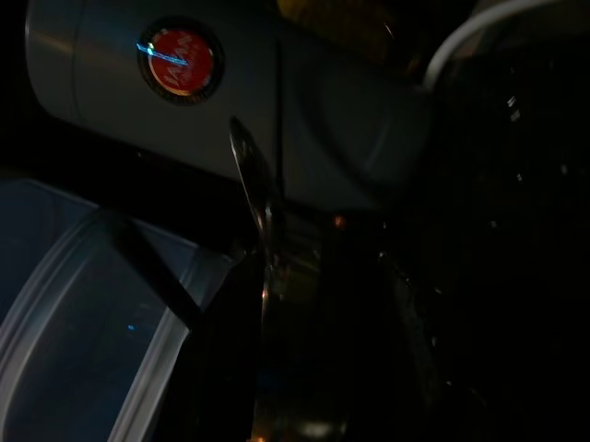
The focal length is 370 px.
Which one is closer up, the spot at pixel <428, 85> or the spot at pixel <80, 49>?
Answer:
The spot at pixel <80, 49>
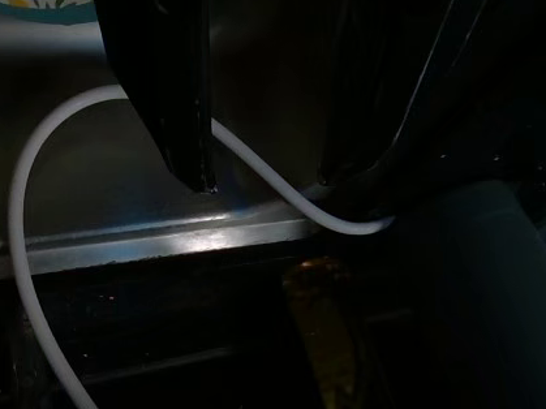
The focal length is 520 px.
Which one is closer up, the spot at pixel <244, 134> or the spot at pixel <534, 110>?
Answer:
The spot at pixel <534, 110>
